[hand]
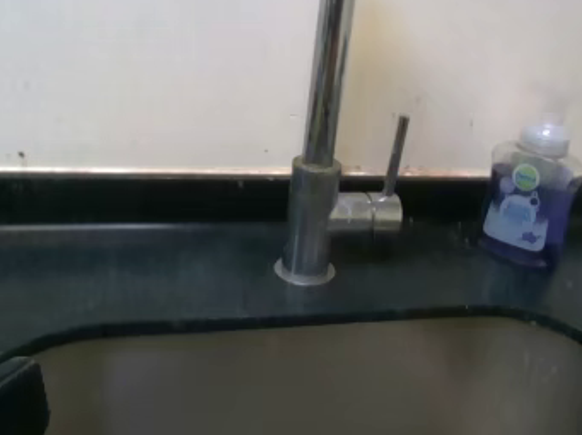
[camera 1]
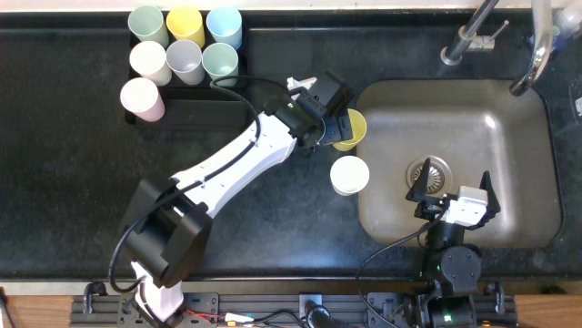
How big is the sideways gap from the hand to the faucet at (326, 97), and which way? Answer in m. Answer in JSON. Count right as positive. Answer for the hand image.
{"right_m": 0.002}
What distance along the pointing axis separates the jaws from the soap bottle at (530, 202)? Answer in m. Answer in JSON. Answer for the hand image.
{"result_m": 0.367}
